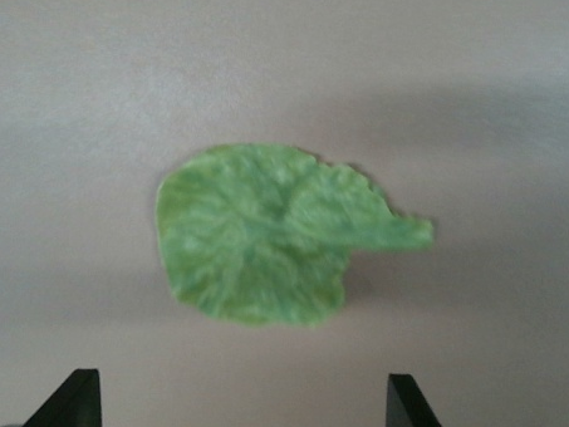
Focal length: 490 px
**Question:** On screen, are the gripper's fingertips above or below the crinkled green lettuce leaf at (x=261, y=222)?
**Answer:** Below.

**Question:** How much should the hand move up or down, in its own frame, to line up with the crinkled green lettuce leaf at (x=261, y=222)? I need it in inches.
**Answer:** Up: 2 in.

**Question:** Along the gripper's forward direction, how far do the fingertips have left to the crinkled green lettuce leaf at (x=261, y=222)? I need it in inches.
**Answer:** About 4 in.

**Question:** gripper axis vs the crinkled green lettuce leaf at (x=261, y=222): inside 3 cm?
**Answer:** No.

